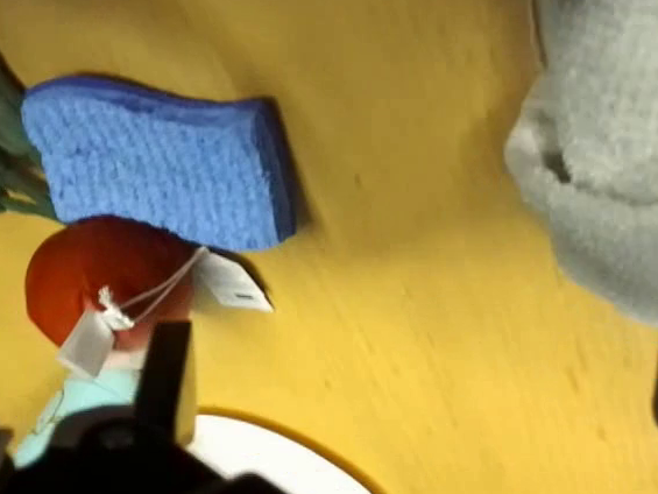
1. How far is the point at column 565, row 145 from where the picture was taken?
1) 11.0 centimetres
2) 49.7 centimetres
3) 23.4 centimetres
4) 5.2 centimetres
3)
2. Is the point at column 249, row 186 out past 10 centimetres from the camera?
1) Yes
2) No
1)
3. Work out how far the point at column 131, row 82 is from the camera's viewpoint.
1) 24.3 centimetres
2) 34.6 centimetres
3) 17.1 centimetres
2)
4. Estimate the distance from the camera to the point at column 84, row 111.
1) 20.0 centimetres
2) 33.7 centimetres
2)
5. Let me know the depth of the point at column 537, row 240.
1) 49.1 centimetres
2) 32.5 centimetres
2)
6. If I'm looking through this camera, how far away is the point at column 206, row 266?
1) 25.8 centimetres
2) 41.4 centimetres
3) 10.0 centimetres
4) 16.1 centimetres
2)
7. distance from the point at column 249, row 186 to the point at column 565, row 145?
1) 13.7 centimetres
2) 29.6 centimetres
1)
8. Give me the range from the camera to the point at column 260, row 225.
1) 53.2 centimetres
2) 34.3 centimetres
2)
